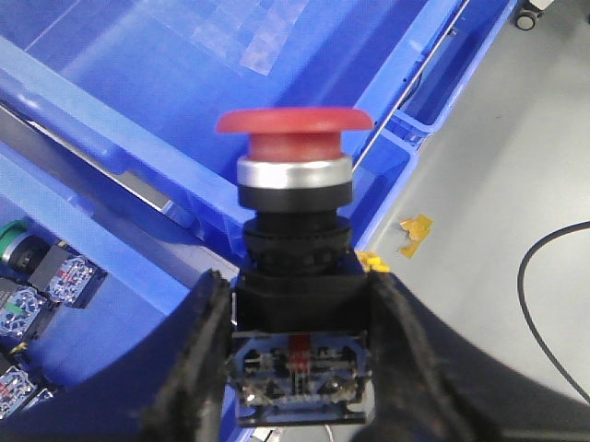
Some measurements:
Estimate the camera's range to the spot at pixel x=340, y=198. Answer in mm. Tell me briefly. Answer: The z-distance from the camera to the spot at pixel x=340, y=198 is 114 mm.
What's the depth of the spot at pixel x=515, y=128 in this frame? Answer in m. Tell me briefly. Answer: Looking through the camera, the spot at pixel x=515, y=128 is about 1.305 m away.
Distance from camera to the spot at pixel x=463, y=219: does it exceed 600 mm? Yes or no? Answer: yes
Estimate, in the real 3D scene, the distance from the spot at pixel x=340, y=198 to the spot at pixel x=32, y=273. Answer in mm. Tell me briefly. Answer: The spot at pixel x=340, y=198 and the spot at pixel x=32, y=273 are 307 mm apart.
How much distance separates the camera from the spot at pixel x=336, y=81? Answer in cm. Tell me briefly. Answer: Looking through the camera, the spot at pixel x=336, y=81 is about 45.5 cm away.
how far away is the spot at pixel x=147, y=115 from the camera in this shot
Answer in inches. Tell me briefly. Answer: The depth of the spot at pixel x=147, y=115 is 16.3 in.
